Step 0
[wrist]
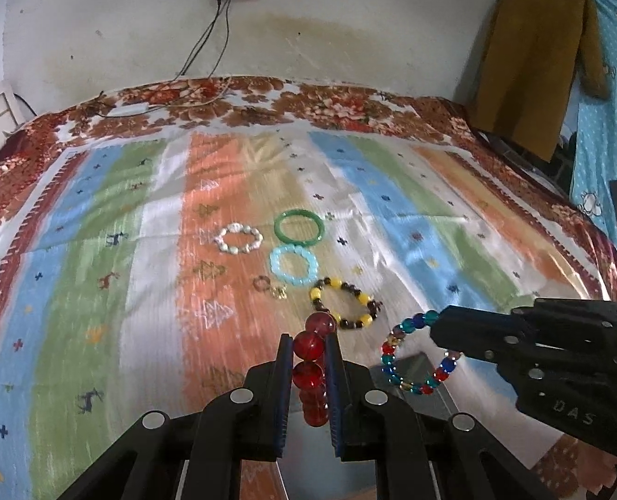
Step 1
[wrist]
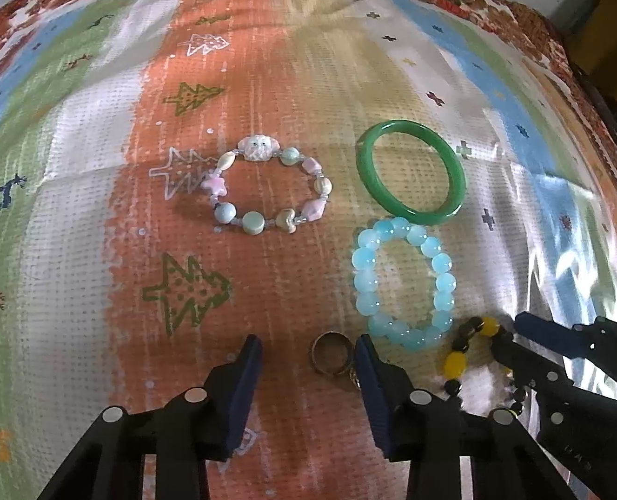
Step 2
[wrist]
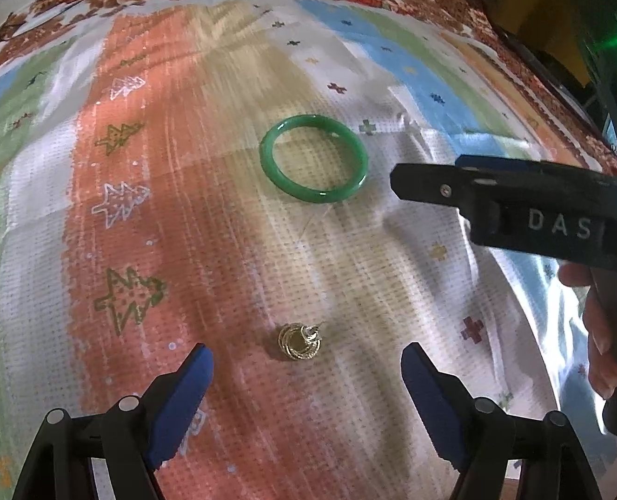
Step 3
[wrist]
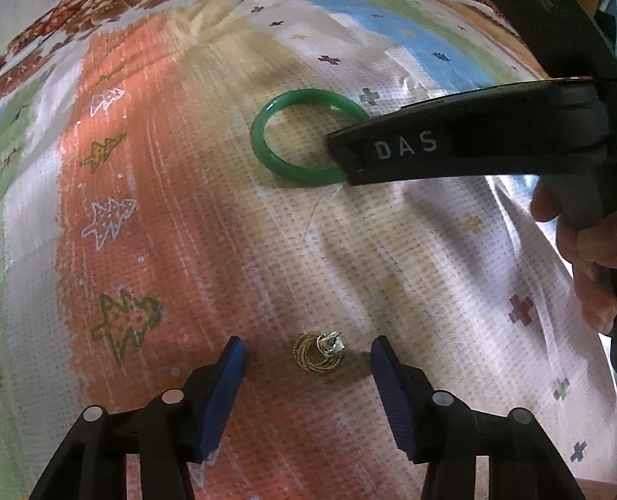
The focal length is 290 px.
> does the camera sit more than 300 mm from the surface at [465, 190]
No
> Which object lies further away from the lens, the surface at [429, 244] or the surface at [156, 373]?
surface at [429, 244]
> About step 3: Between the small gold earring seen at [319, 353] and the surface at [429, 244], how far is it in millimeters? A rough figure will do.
80
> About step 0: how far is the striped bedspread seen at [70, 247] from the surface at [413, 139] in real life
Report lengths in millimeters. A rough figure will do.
1006
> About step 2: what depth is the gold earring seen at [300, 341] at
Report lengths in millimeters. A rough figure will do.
139
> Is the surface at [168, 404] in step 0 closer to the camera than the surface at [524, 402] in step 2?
No
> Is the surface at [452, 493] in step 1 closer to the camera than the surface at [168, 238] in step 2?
Yes
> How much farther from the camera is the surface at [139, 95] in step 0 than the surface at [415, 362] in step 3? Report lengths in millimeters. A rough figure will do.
665
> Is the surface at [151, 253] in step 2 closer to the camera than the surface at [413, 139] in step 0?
Yes
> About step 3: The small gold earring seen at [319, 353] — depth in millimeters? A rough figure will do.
115
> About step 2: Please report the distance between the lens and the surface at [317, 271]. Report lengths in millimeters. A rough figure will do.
158
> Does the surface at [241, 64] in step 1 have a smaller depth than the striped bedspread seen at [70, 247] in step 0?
Yes
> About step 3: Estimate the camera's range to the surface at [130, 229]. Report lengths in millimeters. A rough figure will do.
135
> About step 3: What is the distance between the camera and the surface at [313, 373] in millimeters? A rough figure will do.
112
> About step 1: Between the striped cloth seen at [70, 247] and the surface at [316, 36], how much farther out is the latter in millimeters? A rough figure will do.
105
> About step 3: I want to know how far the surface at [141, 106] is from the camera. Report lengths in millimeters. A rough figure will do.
179
